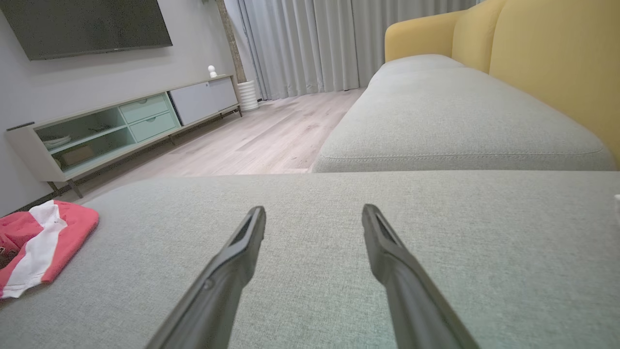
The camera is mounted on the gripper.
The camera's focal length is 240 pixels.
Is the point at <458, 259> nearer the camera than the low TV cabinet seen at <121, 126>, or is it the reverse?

point at <458, 259>

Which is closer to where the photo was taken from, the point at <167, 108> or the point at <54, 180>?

point at <54, 180>

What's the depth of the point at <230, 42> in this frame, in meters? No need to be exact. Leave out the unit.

2.9

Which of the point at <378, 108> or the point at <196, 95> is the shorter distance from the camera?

point at <378, 108>

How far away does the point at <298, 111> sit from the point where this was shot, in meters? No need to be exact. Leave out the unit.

2.7

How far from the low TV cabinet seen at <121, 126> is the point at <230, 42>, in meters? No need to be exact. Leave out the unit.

1.9

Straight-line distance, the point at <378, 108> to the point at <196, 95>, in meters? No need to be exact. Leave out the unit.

2.2

